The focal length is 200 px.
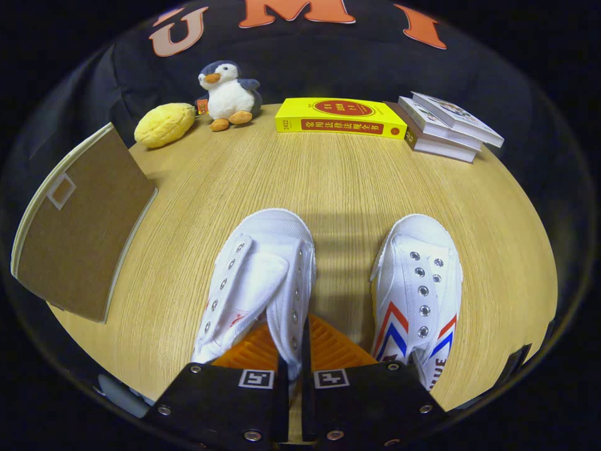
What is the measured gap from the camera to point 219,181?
0.963 feet

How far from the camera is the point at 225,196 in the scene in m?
0.271

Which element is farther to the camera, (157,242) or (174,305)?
(157,242)

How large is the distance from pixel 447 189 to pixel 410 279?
232mm

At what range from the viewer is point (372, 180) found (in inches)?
10.88

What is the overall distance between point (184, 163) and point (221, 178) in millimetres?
127

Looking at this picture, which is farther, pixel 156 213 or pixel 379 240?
pixel 156 213

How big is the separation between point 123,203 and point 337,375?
0.329 metres

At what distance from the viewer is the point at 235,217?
246mm

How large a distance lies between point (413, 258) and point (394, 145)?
11.86 inches

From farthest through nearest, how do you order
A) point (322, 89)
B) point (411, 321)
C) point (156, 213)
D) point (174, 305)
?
1. point (322, 89)
2. point (156, 213)
3. point (174, 305)
4. point (411, 321)

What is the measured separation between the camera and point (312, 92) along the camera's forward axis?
0.536 m

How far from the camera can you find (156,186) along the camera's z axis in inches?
12.05

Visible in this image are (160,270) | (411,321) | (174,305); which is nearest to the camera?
(411,321)

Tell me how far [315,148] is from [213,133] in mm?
261

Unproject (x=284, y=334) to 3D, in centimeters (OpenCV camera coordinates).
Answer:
(-0.8, 6.9, 9.8)

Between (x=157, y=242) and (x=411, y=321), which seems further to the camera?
(x=157, y=242)

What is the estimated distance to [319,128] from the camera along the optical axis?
363 millimetres

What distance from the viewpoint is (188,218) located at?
249mm

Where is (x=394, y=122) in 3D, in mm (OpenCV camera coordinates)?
(191, -241, 335)

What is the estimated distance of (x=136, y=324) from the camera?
15.4 cm

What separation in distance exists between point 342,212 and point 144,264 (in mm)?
263

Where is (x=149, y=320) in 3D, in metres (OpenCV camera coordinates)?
(-0.168, 0.120, 0.159)
